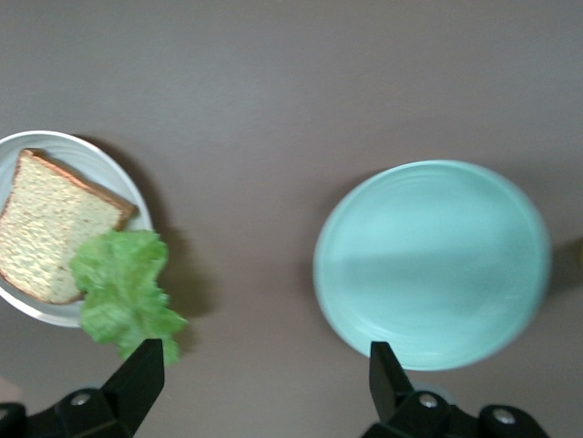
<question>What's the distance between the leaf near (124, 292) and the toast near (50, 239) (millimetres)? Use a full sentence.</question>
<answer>Taking depth into account, the leaf near (124, 292) and the toast near (50, 239) are 97 mm apart.</answer>
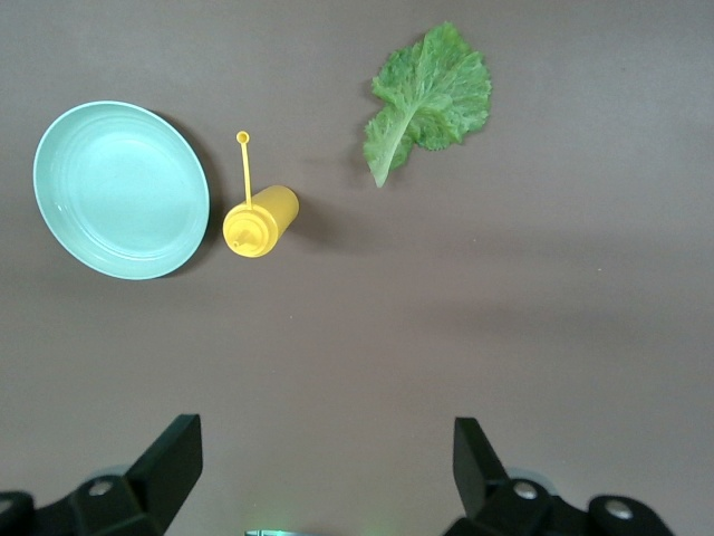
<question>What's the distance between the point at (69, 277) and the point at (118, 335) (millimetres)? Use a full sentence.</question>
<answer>Taking depth into account, the point at (69, 277) and the point at (118, 335) are 94 mm apart.</answer>
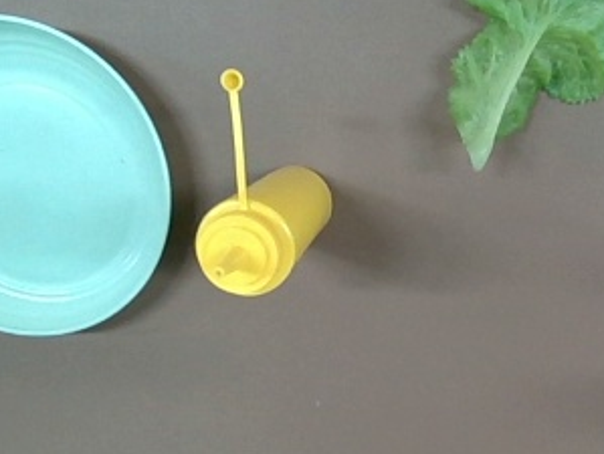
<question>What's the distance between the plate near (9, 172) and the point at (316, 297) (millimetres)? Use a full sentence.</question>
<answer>Taking depth into account, the plate near (9, 172) and the point at (316, 297) are 212 mm apart.</answer>
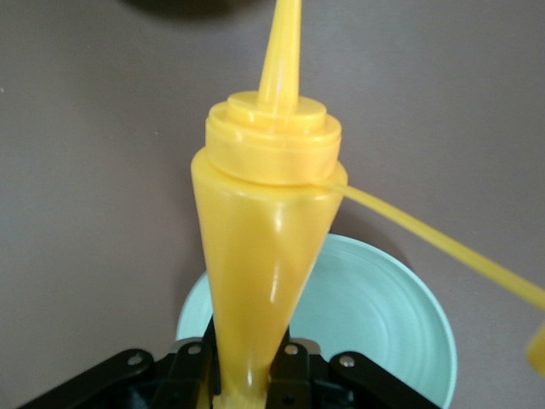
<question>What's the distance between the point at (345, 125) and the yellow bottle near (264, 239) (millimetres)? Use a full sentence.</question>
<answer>Taking depth into account, the point at (345, 125) and the yellow bottle near (264, 239) are 151 mm apart.</answer>
